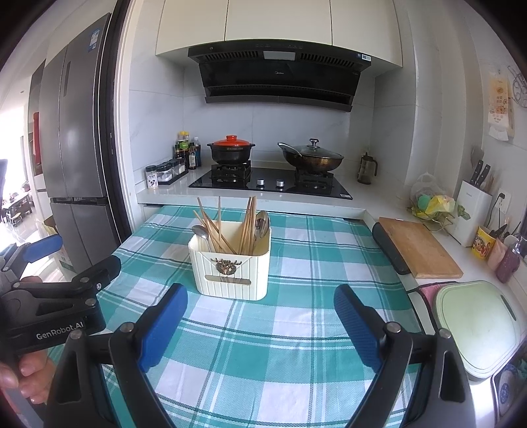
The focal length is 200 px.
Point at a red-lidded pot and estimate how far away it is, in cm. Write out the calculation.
Location: (231, 150)
Edge pixels: (210, 150), (251, 150)
Size in the image = 251 - 210 = 41 px
Physical size ≈ 20.8 cm
Distance from the camera = focal length * physical size / size in the image = 200 * 20.8 / 41 = 101.5 cm
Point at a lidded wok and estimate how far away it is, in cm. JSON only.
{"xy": [313, 156], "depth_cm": 84.9}
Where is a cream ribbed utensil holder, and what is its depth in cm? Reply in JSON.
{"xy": [232, 273], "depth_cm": 38.6}
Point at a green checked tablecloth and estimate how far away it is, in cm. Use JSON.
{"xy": [279, 345], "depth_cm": 32.9}
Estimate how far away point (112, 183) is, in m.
0.737
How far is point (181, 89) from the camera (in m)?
1.047
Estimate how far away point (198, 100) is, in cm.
111.1
